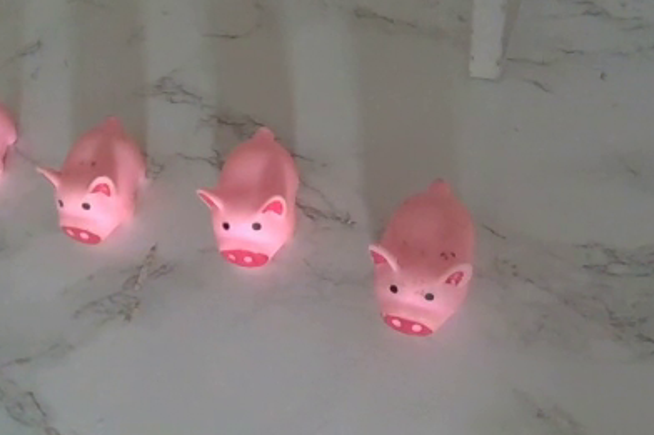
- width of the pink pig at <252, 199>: 1.6 inches
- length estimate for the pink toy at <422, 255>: 1.9 inches
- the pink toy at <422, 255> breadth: 1.2 inches
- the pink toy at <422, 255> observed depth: 8.1 inches
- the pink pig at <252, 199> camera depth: 9.1 inches
